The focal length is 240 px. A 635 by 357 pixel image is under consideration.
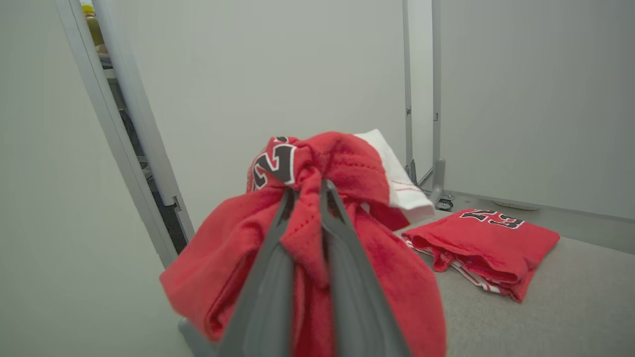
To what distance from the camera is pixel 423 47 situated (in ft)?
3.20

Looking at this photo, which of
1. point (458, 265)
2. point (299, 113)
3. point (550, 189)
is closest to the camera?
point (458, 265)

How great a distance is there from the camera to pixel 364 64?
2.668 ft

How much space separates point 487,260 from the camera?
0.34 m

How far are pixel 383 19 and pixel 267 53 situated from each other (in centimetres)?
51.3

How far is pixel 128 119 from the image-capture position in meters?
0.42

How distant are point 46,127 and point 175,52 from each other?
0.785 ft

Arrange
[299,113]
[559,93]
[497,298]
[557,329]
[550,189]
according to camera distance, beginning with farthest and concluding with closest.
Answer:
1. [550,189]
2. [559,93]
3. [299,113]
4. [497,298]
5. [557,329]

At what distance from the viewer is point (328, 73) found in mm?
716

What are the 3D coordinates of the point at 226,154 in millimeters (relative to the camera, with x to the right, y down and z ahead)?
(-205, -38, 552)

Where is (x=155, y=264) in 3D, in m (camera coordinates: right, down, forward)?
(-0.322, 0.188, 0.474)

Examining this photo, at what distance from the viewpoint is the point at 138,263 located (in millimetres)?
452

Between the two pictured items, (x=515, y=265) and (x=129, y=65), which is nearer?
(x=515, y=265)

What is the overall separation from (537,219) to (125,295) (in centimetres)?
136.0

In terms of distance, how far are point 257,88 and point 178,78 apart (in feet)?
0.56

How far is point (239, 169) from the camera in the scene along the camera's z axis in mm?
578

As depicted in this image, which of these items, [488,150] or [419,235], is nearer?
[419,235]

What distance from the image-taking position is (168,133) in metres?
0.47

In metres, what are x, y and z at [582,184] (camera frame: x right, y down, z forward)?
(0.949, 0.049, 0.814)

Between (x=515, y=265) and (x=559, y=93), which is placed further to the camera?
(x=559, y=93)

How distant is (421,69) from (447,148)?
1.203ft

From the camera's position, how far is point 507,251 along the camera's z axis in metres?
0.36

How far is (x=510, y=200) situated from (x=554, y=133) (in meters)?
0.31
